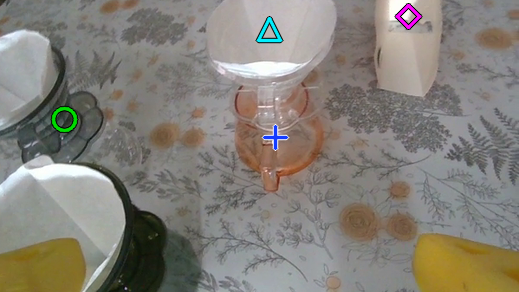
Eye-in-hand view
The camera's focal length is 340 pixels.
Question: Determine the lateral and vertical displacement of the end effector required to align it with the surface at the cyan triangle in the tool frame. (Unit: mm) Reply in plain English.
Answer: About 23 millimeters to the right and 21 millimeters up.

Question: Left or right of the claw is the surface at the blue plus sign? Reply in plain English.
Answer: Going by the photo, right.

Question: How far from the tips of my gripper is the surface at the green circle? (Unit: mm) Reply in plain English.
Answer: Around 285 millimeters, I'd say.

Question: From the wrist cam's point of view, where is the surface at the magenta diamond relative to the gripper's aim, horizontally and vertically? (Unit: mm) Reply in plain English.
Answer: Move the gripper 173 millimeters to the right and 25 millimeters up.

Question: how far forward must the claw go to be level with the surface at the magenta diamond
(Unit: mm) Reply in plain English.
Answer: Approximately 296 millimeters.

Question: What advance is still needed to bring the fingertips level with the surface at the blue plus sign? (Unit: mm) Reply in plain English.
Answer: I'd say 221 millimeters.

